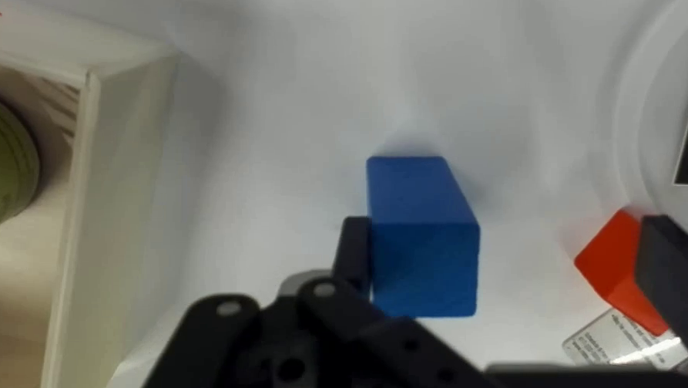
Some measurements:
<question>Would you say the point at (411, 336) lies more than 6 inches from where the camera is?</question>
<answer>no</answer>
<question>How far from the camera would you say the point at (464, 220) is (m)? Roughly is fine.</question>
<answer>0.15 metres</answer>
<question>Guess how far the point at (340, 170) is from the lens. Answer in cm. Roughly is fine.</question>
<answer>21 centimetres</answer>
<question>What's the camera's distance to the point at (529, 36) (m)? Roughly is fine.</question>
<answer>0.19 metres</answer>
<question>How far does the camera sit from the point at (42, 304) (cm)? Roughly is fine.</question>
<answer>23 centimetres</answer>
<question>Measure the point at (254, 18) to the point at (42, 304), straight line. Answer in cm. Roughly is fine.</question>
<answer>14 centimetres</answer>
